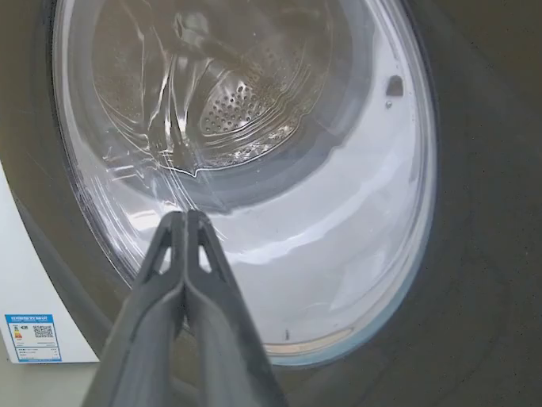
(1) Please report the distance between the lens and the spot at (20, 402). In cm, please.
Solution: Around 51.5 centimeters.
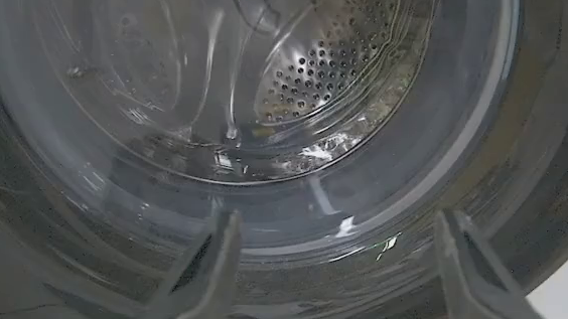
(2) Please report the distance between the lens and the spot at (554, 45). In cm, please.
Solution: Around 29.9 centimeters.
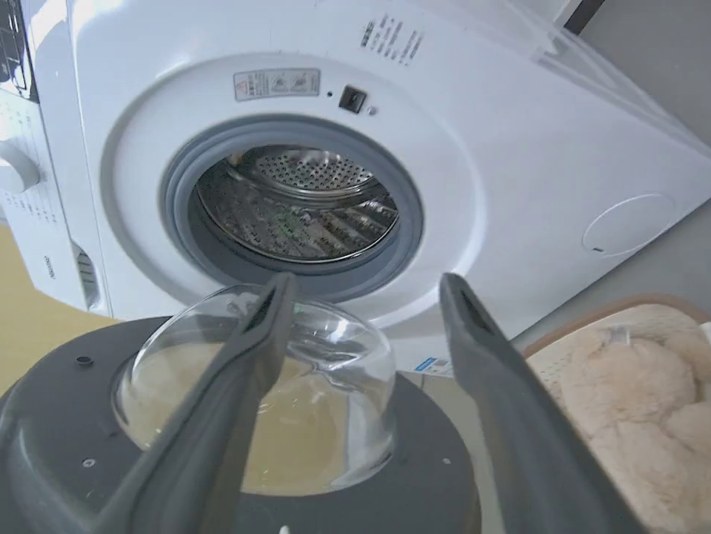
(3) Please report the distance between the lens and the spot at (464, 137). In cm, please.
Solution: Around 35.1 centimeters.
